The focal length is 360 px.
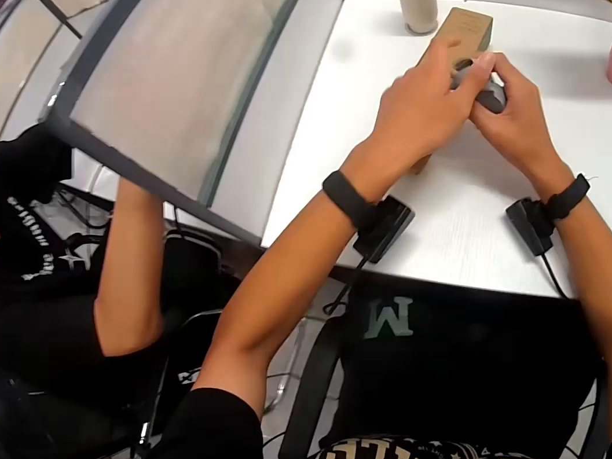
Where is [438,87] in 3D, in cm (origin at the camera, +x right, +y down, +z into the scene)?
(12.1, -13.0, 29.4)

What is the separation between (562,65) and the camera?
15.24 inches

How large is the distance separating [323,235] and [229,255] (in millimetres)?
511

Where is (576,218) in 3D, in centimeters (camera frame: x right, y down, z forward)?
(27.8, -0.1, 29.2)

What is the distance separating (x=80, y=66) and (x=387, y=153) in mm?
264

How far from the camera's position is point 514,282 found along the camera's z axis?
37.0 centimetres

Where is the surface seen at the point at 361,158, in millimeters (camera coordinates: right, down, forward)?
(50, -65, 319)

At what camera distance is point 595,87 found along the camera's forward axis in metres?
0.37

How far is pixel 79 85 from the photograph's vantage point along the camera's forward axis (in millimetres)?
202

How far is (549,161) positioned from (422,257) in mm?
184

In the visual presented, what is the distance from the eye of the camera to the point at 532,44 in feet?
1.33

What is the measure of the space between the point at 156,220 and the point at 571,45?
0.64m

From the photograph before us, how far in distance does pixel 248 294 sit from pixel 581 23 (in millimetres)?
644

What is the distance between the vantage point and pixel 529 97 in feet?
0.97

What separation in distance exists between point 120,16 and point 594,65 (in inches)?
24.24

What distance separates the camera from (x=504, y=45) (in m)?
0.42

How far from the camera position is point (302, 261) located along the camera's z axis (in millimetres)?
314

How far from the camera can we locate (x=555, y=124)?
0.40m
